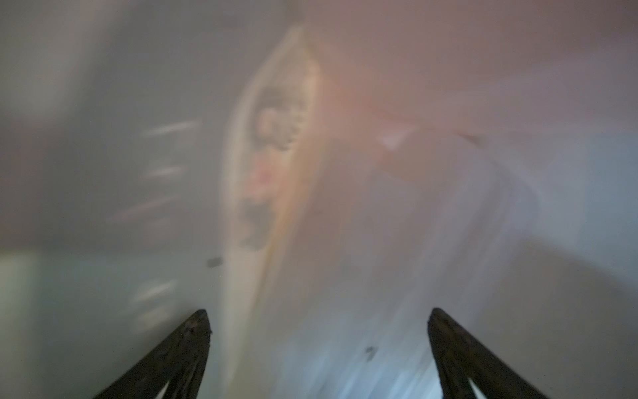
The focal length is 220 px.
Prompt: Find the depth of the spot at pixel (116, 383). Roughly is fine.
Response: 6 centimetres

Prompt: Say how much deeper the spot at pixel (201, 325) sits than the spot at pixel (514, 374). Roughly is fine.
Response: 3 centimetres

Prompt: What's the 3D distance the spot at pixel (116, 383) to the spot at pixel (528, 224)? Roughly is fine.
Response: 19 centimetres

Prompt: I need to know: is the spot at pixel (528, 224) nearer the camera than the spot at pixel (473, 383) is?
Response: No

